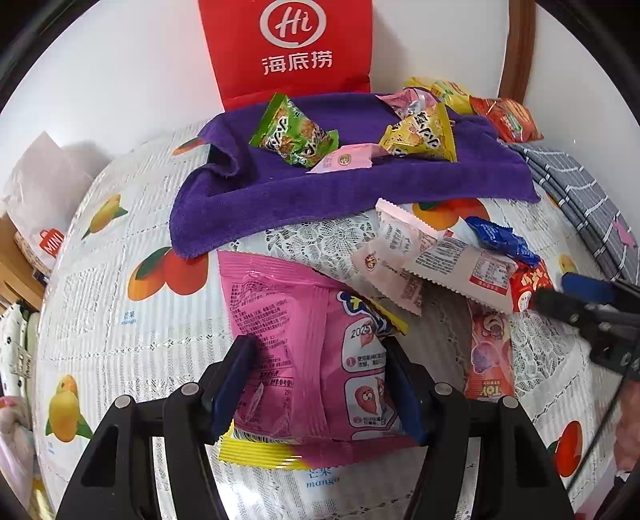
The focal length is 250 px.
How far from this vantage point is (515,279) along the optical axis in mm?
131

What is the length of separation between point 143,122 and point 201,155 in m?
0.228

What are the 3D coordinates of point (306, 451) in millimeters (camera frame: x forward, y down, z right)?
(94, 81, -4)

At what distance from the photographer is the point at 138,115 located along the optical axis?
11.47 inches

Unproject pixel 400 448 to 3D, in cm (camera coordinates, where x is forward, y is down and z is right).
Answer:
(9.3, 8.3, 4.1)

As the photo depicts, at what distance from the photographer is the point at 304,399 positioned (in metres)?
0.088

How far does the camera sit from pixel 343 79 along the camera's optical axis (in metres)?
0.268

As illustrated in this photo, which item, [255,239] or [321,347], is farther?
[255,239]

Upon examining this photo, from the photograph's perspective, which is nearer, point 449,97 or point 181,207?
point 181,207

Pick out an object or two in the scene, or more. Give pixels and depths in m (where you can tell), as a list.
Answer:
- green packet (296, 134): 0.192 m
- small pink packet (343, 158): 0.176 m
- large pink snack bag (304, 352): 0.094 m
- red paper bag (292, 48)
- desk (120, 304): 0.154 m
- purple towel (320, 188): 0.160 m

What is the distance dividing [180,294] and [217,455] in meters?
0.111

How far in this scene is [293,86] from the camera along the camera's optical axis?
266 mm

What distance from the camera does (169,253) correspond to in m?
0.178

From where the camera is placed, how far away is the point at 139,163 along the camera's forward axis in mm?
286

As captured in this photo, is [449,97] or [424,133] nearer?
[424,133]

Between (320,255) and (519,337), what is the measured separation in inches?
6.13

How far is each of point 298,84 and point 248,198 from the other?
0.243 meters

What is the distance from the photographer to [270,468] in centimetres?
9.4
